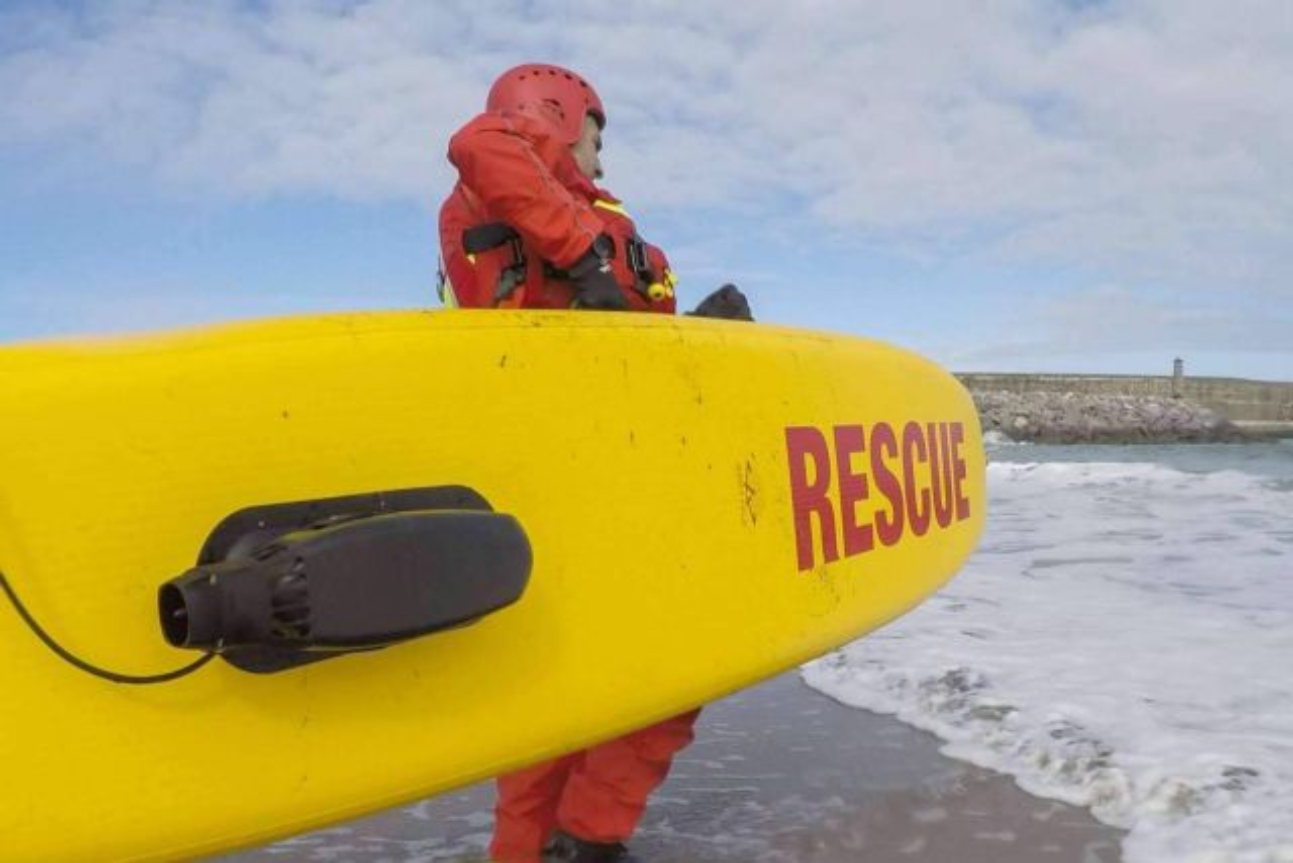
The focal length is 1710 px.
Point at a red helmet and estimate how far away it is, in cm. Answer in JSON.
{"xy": [548, 96], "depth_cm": 405.6}
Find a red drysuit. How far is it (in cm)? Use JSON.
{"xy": [538, 219], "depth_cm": 367.0}
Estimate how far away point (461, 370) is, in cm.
304.0
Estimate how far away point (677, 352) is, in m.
3.409
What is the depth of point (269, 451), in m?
2.844
